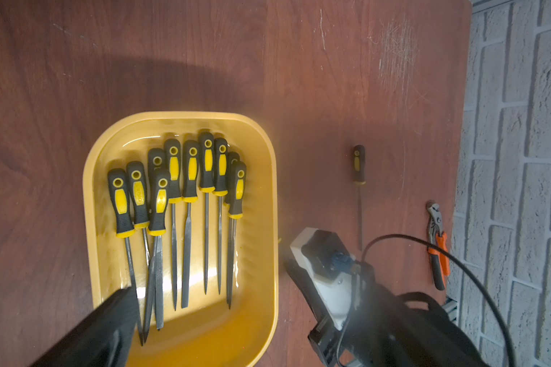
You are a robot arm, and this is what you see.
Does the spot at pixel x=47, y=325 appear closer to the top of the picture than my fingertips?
no
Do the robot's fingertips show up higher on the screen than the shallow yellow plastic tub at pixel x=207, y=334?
yes
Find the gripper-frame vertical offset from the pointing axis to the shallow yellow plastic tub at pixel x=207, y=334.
down 20.7 centimetres
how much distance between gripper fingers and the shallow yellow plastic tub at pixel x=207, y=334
23.4 centimetres
